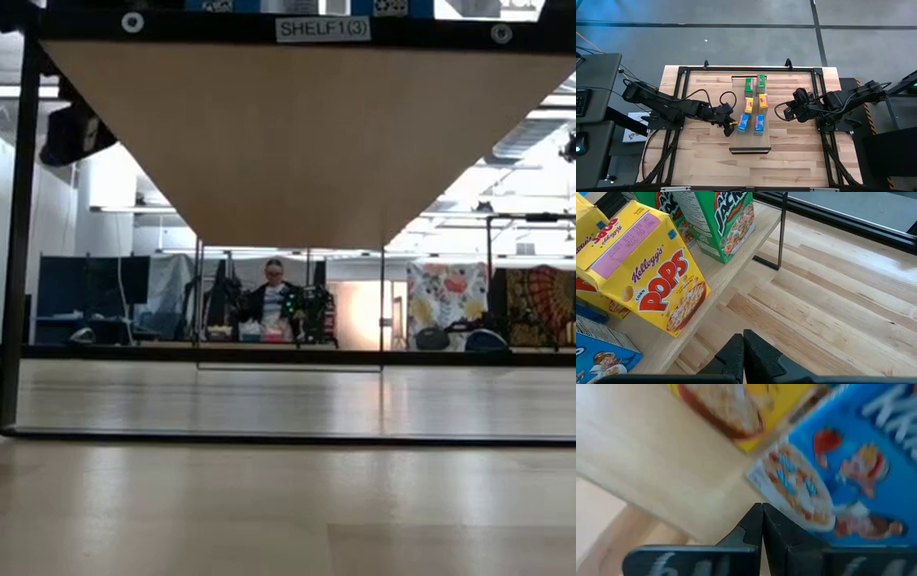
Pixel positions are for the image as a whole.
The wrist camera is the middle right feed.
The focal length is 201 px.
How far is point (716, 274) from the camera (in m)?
0.259
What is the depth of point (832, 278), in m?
0.381
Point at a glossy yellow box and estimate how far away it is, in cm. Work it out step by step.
Pixel: (649, 275)
Endpoints: (620, 303), (676, 229)
Size in the image = √((676 - 620)² + (303 - 229)²) = 93 px
True size ≈ 7.0 cm
Depth = focal length × true size / size in the image = 201 × 7.0 / 93 = 15.1 cm
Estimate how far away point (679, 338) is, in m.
0.234
